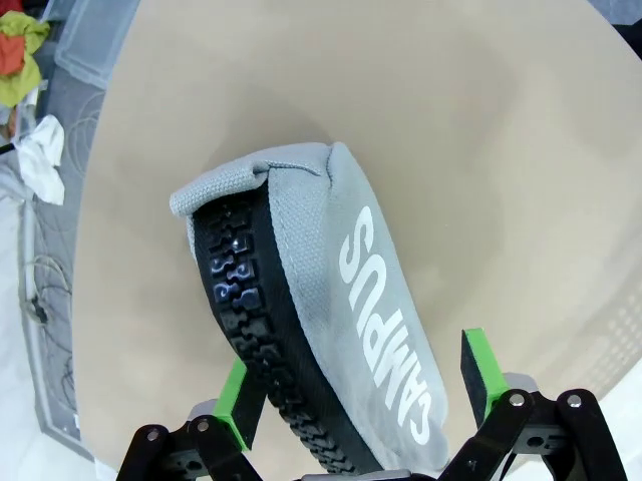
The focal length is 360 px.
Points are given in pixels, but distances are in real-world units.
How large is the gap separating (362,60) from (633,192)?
0.572 ft

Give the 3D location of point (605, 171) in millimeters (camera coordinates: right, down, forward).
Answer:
(155, -41, 154)

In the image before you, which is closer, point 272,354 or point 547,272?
point 272,354

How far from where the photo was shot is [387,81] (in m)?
0.147

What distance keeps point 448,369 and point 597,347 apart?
0.405ft

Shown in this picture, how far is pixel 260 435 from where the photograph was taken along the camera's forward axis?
0.874ft

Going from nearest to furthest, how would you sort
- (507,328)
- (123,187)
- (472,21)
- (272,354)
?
(272,354)
(472,21)
(123,187)
(507,328)

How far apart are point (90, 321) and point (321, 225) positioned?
0.213 metres

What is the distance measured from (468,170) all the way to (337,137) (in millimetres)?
65

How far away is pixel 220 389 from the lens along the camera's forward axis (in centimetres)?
24.2

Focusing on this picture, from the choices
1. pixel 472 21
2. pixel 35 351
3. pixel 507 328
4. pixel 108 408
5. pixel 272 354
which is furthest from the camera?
pixel 35 351

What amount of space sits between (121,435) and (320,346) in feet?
1.066

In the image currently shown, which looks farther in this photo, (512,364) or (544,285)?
(512,364)

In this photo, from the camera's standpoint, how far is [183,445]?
91mm

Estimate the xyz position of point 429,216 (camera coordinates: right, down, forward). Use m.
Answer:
(0.053, -0.015, 0.174)

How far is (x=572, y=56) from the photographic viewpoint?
130 millimetres

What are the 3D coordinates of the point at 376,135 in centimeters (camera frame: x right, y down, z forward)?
(2.4, -5.0, 15.8)

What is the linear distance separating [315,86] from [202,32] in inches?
2.33

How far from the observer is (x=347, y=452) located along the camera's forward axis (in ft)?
0.374

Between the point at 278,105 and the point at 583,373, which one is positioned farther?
the point at 583,373

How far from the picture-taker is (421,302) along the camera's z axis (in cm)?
19.7

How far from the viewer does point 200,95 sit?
0.153 meters

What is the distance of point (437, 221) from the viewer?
0.175 metres
